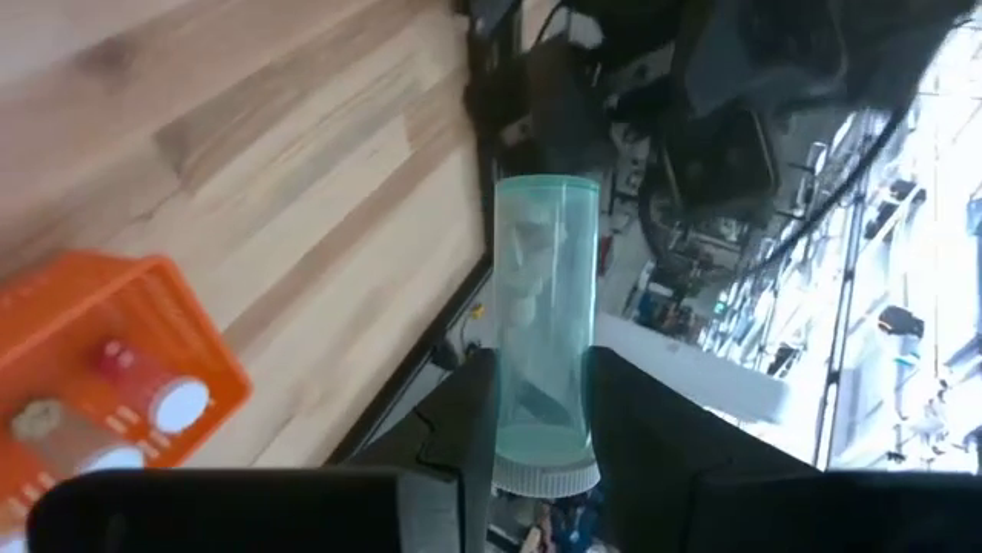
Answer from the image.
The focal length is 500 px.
Q1. In the real world, how wide is the bottle at (547,205)?
A1. 19 mm.

Q2. Between the white cap at (178,404) and the bottle at (547,205), which is further from where the shot was taken?
A2. The white cap.

Q3. Roughly how long would you say the bottle at (547,205) is?
A3. 61 mm.

Q4. In three-dimensional space, how far apart are the white cap at (178,404) and the bottle at (547,205)?
A4. 227 mm.

